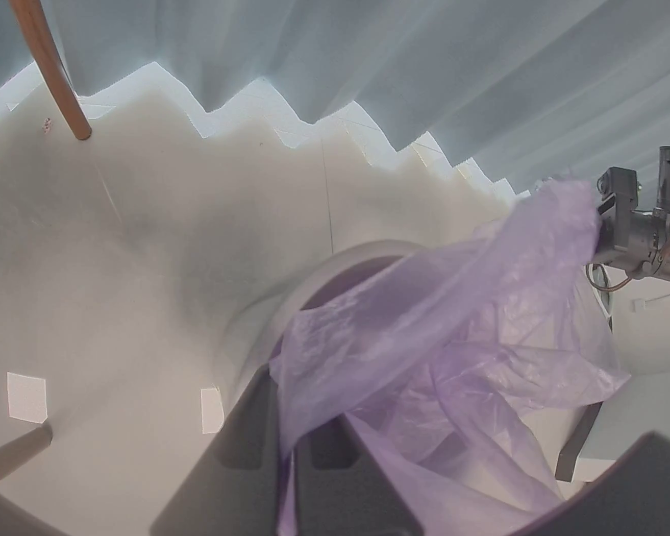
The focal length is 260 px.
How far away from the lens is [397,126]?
46.9 centimetres

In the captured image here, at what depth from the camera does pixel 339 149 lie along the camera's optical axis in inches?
20.41

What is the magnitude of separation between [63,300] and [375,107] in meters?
0.603

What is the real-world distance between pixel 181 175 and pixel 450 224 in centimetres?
61.9

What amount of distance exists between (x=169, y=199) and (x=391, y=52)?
43.4 centimetres

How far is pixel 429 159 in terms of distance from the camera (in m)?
0.663

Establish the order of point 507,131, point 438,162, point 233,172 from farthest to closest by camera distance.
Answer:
point 438,162, point 507,131, point 233,172

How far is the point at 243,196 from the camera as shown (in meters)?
0.388

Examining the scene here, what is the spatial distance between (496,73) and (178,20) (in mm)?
463

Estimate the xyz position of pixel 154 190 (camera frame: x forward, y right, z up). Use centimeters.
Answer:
(30.9, -25.6, 10.7)

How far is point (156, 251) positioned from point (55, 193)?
0.179m

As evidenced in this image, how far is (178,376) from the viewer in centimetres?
28.9

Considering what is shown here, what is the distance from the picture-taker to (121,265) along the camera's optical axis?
0.887ft

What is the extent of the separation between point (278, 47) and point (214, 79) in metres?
0.109

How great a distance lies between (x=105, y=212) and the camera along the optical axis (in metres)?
0.266

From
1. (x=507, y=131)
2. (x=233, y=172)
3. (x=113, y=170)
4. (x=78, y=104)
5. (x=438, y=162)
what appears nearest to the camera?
(x=78, y=104)

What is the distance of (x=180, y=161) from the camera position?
338 millimetres

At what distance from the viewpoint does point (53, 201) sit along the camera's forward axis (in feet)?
0.729

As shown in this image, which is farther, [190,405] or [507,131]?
[507,131]

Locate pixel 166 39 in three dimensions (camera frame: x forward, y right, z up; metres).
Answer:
(0.237, -0.228, 0.325)

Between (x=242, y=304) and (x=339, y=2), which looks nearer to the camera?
(x=339, y=2)

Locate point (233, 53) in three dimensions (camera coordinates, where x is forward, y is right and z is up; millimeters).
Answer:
(269, -128, 293)

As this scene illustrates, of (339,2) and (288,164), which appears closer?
(339,2)
